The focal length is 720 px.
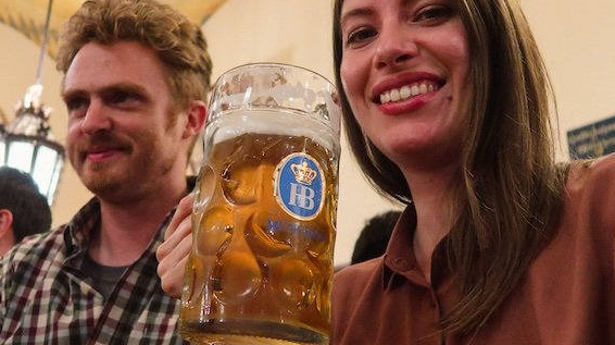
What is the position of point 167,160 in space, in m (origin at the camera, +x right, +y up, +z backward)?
(-0.31, 0.03, -1.56)

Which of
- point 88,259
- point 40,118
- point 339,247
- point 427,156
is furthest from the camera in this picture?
point 339,247

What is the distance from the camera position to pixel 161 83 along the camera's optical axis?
1.58 m

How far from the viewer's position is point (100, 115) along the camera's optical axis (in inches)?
57.9

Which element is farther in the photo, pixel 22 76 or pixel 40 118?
pixel 22 76

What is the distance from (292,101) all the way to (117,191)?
30.7 inches

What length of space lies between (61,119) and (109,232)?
6.75 m

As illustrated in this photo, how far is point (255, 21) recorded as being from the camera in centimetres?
646

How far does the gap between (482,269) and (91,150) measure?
2.97 ft

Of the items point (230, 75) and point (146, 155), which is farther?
point (146, 155)

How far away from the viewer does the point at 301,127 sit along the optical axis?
2.50 feet

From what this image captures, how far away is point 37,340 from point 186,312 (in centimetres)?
72

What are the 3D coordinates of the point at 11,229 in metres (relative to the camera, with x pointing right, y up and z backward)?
(-1.28, -0.24, -3.03)

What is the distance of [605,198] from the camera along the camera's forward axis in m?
0.81

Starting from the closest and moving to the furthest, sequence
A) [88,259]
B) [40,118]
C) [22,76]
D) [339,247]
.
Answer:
1. [88,259]
2. [40,118]
3. [339,247]
4. [22,76]

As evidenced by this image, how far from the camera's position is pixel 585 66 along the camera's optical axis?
13.0ft

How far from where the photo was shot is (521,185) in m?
0.90

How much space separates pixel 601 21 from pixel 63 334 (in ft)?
11.6

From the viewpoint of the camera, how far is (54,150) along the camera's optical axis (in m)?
4.02

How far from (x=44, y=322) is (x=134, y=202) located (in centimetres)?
30

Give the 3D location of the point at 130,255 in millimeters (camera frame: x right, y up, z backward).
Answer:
(-372, -174, -1494)

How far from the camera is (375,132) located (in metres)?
1.00

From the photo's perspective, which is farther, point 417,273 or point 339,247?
point 339,247
